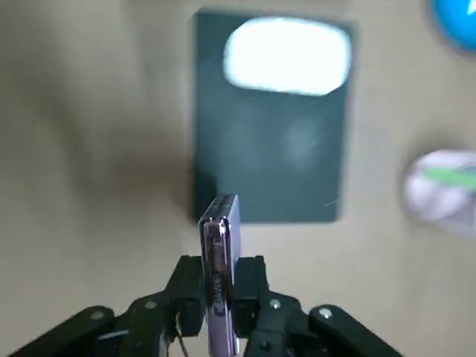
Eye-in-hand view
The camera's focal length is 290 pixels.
[request] Do you know how wide the white mouse is? Give it in cm.
[reply] roughly 6.9 cm
[request] How far is the white mouse at pixel (288, 55) from the pink cup at pixel (442, 186)? Give it in cm.
[reply] roughly 21.1 cm
[request] Before I go further, how long is the white mouse? Give it in cm.
[reply] roughly 12.4 cm
[request] The pink cup — depth? Give it in cm.
[reply] roughly 30.0 cm
